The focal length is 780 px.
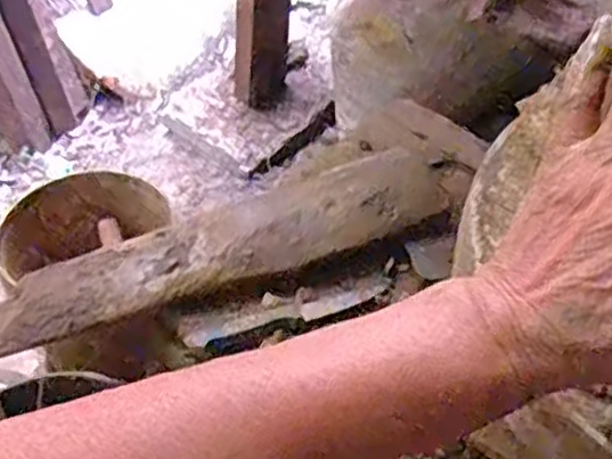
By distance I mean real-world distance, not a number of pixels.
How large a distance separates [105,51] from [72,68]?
94 mm

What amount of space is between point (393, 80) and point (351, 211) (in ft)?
2.598

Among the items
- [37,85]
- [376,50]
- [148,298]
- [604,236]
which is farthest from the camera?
[37,85]

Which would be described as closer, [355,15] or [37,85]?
[355,15]

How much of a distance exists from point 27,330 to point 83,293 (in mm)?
51

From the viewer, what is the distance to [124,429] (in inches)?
10.46

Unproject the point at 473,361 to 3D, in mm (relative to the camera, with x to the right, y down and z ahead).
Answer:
(61, 48, 286)

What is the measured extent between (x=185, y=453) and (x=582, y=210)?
0.552 feet

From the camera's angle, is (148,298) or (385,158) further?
(385,158)

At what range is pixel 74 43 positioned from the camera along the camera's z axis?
1.791 m

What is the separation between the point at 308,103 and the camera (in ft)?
4.977

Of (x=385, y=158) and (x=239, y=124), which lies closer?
(x=385, y=158)

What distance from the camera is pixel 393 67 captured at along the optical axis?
1411 mm

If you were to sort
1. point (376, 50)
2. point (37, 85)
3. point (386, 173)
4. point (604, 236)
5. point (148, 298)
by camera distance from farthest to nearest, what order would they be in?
point (37, 85) > point (376, 50) > point (386, 173) > point (148, 298) > point (604, 236)

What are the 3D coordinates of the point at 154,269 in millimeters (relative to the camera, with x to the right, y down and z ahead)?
(-121, 32, 613)

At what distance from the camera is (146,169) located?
156.9cm

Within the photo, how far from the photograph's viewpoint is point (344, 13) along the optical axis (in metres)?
1.477

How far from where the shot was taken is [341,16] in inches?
58.56

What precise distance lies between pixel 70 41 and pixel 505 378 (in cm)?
169.1

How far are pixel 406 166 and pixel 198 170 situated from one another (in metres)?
0.842

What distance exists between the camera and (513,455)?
1.898 feet

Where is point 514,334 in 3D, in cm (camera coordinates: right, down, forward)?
(7.7, 3.9, 28.9)

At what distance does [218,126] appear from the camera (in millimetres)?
1528
